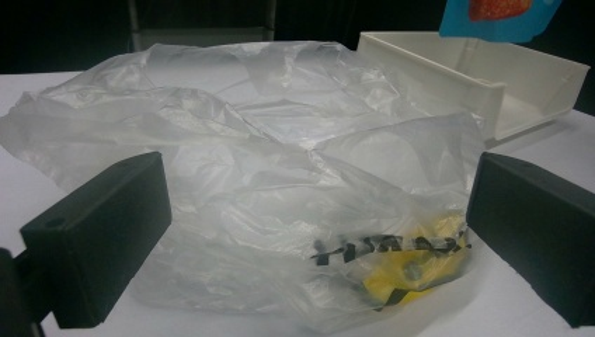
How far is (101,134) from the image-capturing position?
0.137m

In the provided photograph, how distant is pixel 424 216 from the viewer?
0.181 metres

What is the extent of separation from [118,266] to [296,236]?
9.6cm

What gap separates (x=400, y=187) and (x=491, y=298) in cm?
10.4

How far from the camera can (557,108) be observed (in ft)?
1.498

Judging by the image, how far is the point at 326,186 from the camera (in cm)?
14.7

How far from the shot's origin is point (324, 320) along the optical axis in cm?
15.1

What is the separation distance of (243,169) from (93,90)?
0.086 meters

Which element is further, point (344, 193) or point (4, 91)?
point (4, 91)

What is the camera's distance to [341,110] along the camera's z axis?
331mm

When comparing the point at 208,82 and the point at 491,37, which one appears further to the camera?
the point at 491,37

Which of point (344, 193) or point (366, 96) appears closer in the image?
point (344, 193)

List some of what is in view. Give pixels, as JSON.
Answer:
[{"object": "tray", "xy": [493, 77]}]

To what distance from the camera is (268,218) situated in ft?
0.495

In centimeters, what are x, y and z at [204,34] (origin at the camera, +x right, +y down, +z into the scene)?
(-55.3, -79.3, 179.1)

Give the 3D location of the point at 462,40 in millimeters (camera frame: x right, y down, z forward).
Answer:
(302, -236, 556)

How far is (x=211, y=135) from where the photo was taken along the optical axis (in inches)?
5.52

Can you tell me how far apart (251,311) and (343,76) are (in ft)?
0.835
